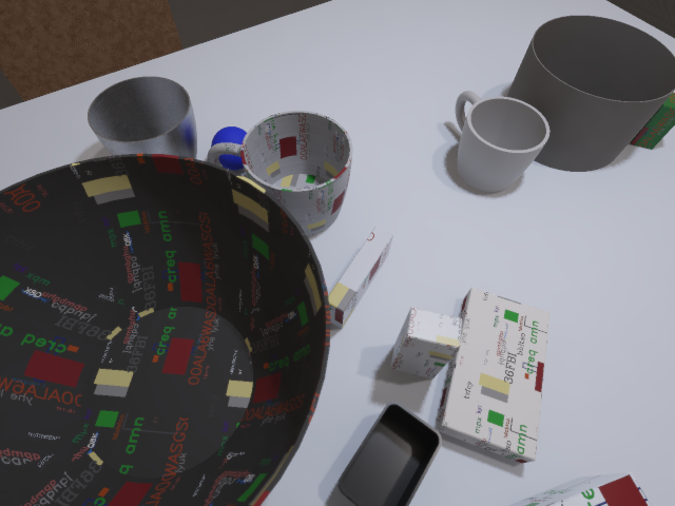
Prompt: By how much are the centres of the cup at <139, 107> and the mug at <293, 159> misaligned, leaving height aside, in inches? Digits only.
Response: 6

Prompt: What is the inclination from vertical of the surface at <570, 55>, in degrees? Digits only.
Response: 0

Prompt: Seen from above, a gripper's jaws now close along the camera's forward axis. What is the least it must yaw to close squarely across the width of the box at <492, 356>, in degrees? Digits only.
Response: 70

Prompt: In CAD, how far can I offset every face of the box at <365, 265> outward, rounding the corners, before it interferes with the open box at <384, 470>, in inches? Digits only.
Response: 3

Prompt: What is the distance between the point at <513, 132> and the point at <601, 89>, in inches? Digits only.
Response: 6

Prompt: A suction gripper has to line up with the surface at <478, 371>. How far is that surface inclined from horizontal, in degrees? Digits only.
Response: 0

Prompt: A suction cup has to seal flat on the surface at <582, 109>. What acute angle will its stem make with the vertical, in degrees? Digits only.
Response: 90

